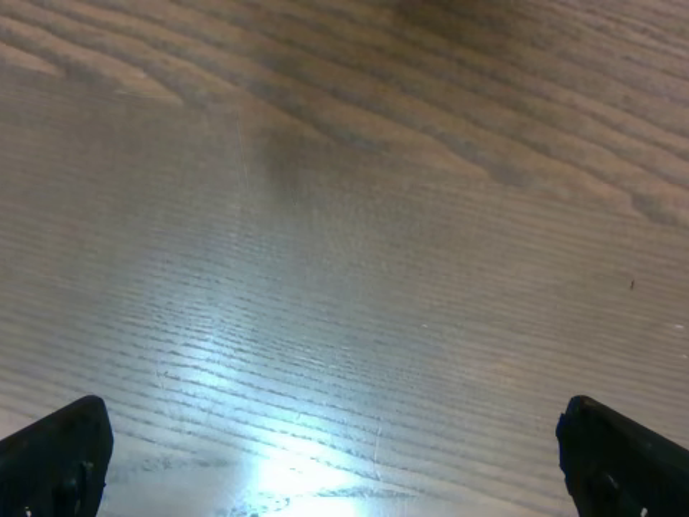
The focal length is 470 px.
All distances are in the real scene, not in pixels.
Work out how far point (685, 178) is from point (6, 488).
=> 30.9 centimeters
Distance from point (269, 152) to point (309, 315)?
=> 8.7 centimeters
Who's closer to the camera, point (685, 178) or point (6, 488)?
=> Point (6, 488)
